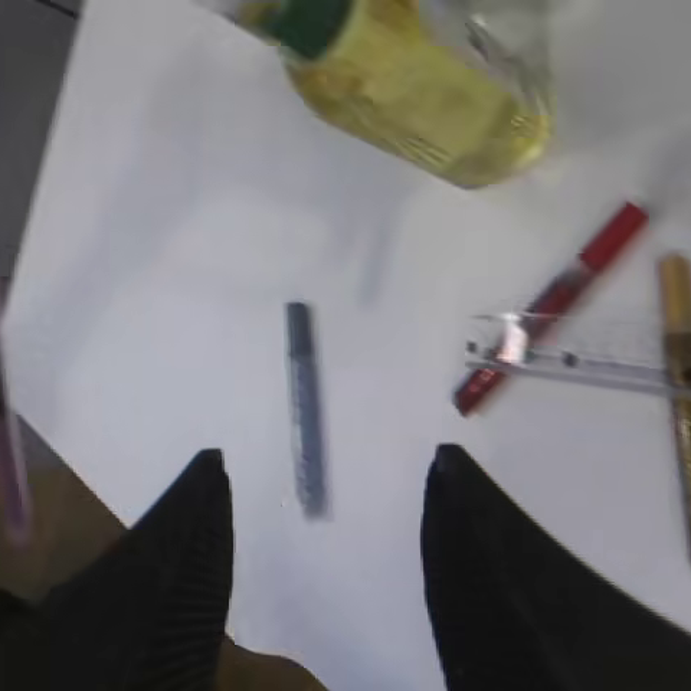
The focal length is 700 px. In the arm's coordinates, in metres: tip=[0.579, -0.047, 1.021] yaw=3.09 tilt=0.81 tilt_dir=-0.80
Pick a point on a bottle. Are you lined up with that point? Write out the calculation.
Bottle: pixel (449, 104)
Spot straight below the gripper: (652, 411)
Offset right in the image ≈ -0.057 m
Offset up in the image ≈ 0.130 m
Image right, in the arm's axes = (cos(yaw), sin(yaw)) = (cos(3.09), sin(3.09)) = (-0.999, 0.052)
Image up, in the arm's axes = (-sin(yaw), cos(yaw)) = (-0.052, -0.999)
Move = offset right × image right + offset up × image up = -0.057 × (-0.999, 0.052) + 0.130 × (-0.052, -0.999) = (0.050, -0.133) m
Target = tip + move = (0.579, -0.047) + (0.050, -0.133) = (0.629, -0.180) m
Length of the move = √(0.050² + (-0.133)²) = 0.142 m
Lined up (within 0.02 m)? 0.142 ≥ 0.02, so no
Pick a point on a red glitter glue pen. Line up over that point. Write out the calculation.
Red glitter glue pen: pixel (554, 301)
Spot straight below the gripper: (652, 411)
Offset right in the image ≈ -0.039 m
Offset up in the image ≈ 0.051 m
Image right, in the arm's axes = (cos(yaw), sin(yaw)) = (cos(3.09), sin(3.09)) = (-0.999, 0.052)
Image up, in the arm's axes = (-sin(yaw), cos(yaw)) = (-0.052, -0.999)
Move = offset right × image right + offset up × image up = -0.039 × (-0.999, 0.052) + 0.051 × (-0.052, -0.999) = (0.036, -0.053) m
Target = tip + move = (0.579, -0.047) + (0.036, -0.053) = (0.615, -0.100) m
Length of the move = √(0.036² + (-0.053)²) = 0.064 m
Lined up to begin with (within 0.02 m)? 0.064 ≥ 0.02, so no
